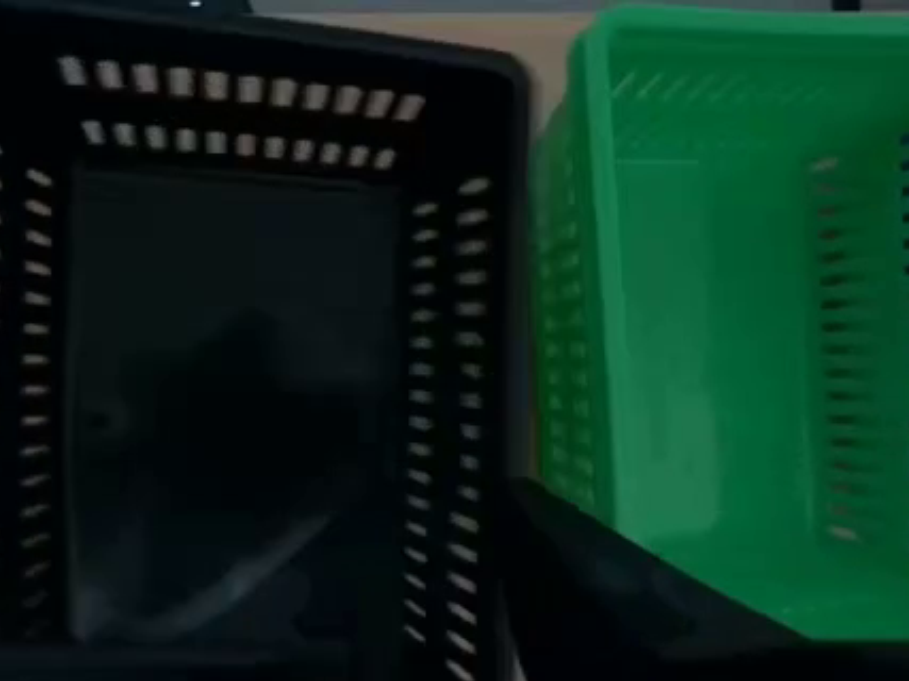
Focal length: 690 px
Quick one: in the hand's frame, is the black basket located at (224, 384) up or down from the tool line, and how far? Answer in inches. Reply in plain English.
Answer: The up/down move of the end effector in its own frame that lines it up with the black basket located at (224, 384) is 1.2 inches down.
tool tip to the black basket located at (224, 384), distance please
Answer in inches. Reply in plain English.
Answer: From the fingertips, the distance to the black basket located at (224, 384) comes to 6.6 inches.
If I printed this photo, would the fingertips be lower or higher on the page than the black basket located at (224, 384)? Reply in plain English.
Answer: The fingertips are lower in the photo.
